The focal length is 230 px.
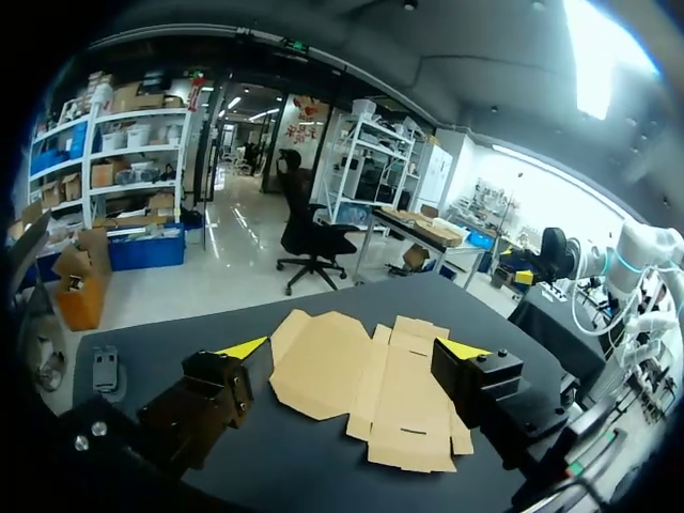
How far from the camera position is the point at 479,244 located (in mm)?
1868

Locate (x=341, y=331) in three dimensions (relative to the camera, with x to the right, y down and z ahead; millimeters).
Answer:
(-22, 144, 464)

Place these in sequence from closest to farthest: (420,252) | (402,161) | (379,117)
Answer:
1. (420,252)
2. (379,117)
3. (402,161)

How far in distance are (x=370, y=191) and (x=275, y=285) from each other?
6.856ft

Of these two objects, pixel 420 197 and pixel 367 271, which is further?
pixel 420 197

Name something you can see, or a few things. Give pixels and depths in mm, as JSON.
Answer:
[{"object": "flat box", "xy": [374, 390], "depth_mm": 345}]

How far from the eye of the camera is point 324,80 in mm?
2622

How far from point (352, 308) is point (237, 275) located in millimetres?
1562

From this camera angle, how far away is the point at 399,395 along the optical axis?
34.4 cm

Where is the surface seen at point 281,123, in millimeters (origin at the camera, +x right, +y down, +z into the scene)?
(-1296, -2599, 3427)

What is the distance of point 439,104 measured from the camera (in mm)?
3177

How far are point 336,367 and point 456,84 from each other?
450.2cm

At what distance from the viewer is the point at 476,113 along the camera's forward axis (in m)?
3.393

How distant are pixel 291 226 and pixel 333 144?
71.01 inches

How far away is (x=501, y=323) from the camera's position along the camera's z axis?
2.167ft

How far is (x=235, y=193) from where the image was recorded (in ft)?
13.028

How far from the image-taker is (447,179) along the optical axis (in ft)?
13.447

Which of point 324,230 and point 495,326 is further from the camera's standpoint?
point 324,230
